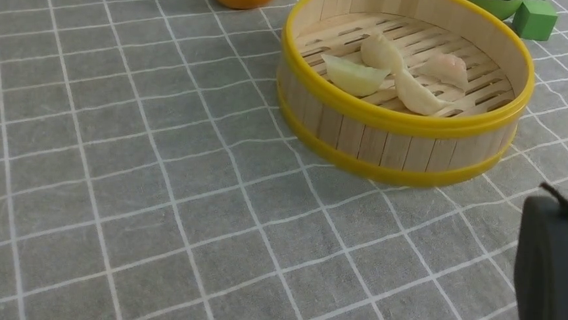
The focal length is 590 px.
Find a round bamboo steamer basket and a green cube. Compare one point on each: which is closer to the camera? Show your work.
Round bamboo steamer basket: at (403, 147), depth ≈ 44.4 cm
Green cube: at (535, 19), depth ≈ 66.6 cm
Depths: 44.4 < 66.6
Answer: round bamboo steamer basket
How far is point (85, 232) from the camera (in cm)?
38.7
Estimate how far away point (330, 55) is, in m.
0.54
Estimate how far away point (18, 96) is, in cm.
47.0
